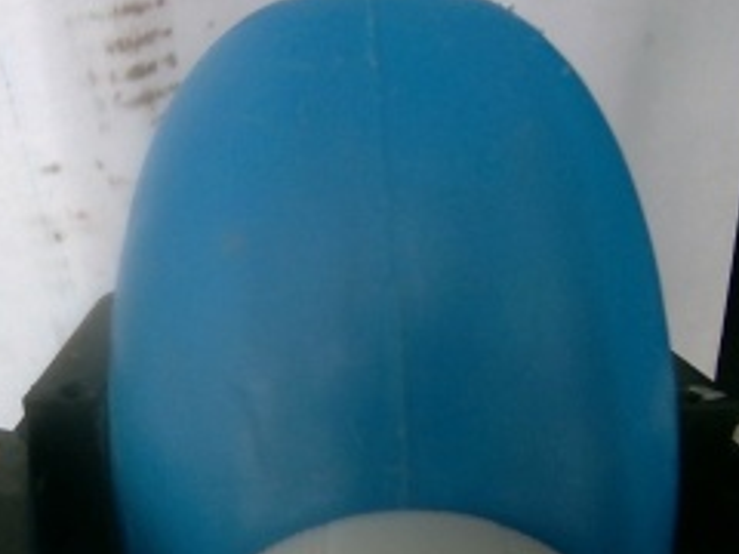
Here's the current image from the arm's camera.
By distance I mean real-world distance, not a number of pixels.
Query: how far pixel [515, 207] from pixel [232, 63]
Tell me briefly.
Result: 1.4 inches or so.
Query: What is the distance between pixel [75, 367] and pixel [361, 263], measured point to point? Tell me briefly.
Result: Estimated: 1.6 inches.
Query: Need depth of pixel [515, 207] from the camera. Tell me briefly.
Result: Somewhere near 2.9 inches.
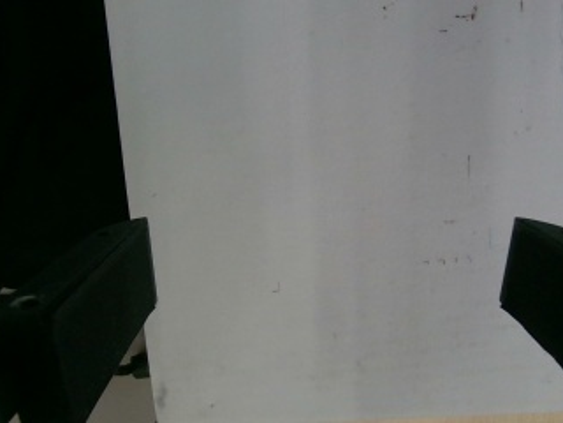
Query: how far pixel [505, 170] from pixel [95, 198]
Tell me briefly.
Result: 14.2 inches or so.
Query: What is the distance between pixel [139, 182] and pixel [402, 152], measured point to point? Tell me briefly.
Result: Estimated: 7.3 inches.
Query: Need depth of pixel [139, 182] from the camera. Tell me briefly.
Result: Somewhere near 10.8 inches.
